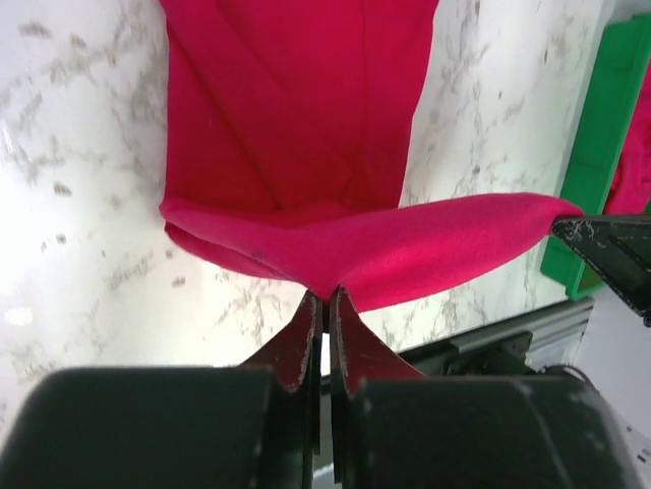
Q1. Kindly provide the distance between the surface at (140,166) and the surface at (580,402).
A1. Looks like 0.295 m.

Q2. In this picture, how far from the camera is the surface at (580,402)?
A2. The depth is 0.032 m.

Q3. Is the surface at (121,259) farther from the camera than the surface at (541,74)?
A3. No.

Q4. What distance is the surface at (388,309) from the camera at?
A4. The surface at (388,309) sits about 0.461 m away.

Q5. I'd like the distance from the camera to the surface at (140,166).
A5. 0.275 m, roughly.

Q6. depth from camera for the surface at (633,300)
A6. About 0.258 m.

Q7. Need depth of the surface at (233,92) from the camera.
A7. That's 0.279 m.

